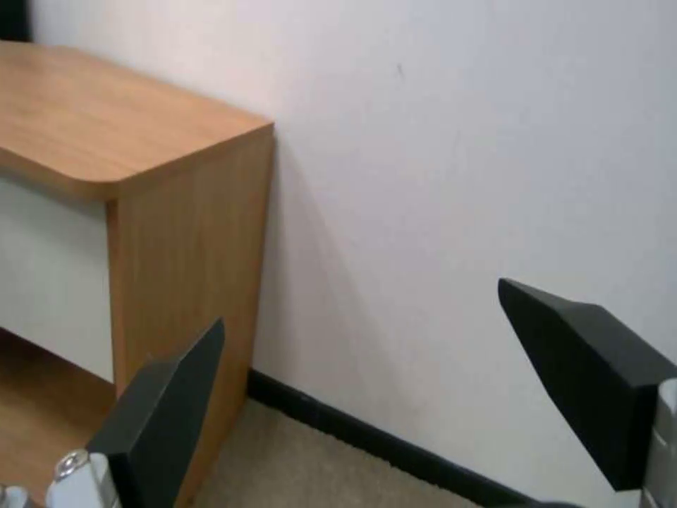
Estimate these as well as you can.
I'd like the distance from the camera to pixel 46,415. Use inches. 20.6
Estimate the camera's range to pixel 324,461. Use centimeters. 66.3
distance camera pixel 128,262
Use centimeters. 29.9
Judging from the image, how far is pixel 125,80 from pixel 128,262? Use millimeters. 330
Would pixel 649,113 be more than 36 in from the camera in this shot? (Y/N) N
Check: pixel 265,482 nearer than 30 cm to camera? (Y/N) N
